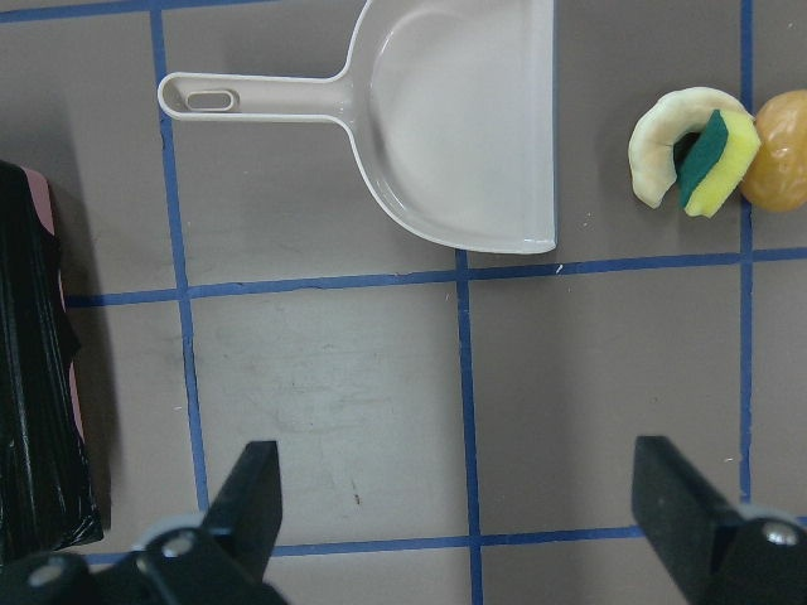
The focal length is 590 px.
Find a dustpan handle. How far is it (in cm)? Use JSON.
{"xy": [211, 97], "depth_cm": 41.0}
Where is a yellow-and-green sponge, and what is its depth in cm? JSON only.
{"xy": [713, 169], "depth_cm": 43.0}
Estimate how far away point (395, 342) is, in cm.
50.2
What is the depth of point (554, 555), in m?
0.52
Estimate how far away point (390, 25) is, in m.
0.47
